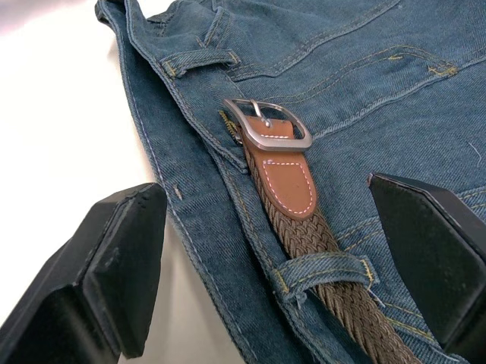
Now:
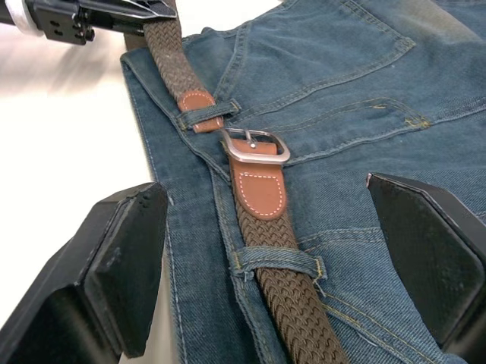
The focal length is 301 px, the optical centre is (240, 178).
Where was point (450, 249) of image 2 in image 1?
on the gripper
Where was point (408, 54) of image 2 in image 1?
out of view
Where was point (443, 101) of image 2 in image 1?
[468, 40]
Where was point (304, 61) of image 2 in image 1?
[296, 15]
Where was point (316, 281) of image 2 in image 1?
[370, 289]
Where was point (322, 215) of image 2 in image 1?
[357, 201]
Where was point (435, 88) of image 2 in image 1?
[456, 25]
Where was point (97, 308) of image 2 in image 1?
on the gripper
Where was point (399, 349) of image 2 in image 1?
hidden
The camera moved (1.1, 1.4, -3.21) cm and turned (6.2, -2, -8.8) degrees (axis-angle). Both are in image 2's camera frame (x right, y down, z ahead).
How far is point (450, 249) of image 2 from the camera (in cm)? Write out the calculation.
In image 1: it moves with the camera, so can't triangulate
Depth by eye ~ 6.3 cm
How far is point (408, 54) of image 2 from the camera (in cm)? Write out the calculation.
In image 1: out of view, so can't triangulate
Depth by eye ~ 27.6 cm
